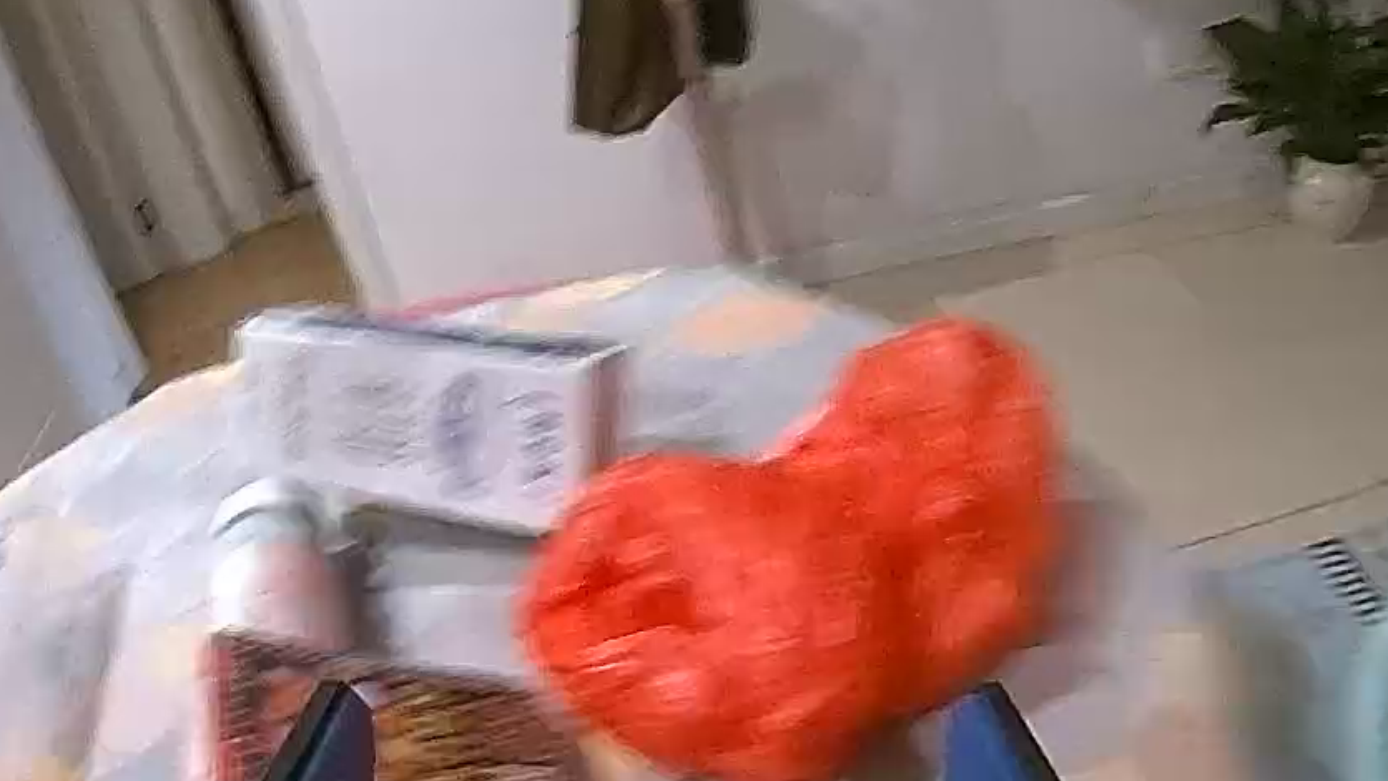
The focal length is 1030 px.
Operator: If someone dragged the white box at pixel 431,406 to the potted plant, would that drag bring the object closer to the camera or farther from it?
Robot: farther
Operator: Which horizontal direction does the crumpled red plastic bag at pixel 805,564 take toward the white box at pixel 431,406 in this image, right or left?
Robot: left
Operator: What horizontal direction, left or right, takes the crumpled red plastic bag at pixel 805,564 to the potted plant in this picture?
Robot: right
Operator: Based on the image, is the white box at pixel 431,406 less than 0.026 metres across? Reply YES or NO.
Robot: NO
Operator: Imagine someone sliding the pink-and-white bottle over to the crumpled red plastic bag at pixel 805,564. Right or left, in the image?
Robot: right
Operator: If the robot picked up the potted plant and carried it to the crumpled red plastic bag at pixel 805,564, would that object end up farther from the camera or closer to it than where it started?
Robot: closer
